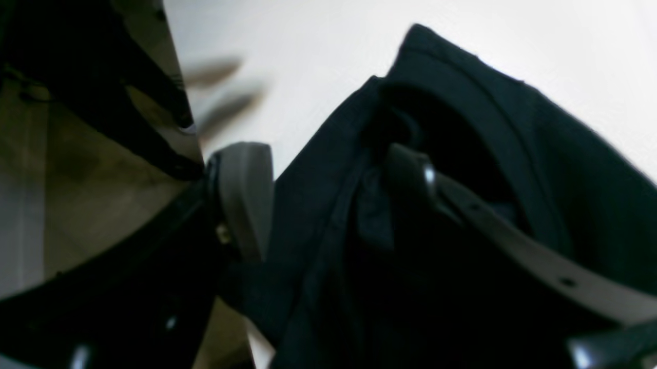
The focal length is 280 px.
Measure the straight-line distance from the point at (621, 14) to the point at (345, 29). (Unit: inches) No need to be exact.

8 in

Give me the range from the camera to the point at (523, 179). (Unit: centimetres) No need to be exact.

18 cm

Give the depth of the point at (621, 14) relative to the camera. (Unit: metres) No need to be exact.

0.21 m

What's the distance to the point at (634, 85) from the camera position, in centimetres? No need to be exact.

20 cm

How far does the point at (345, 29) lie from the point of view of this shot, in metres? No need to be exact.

0.25 m

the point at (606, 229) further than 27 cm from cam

No

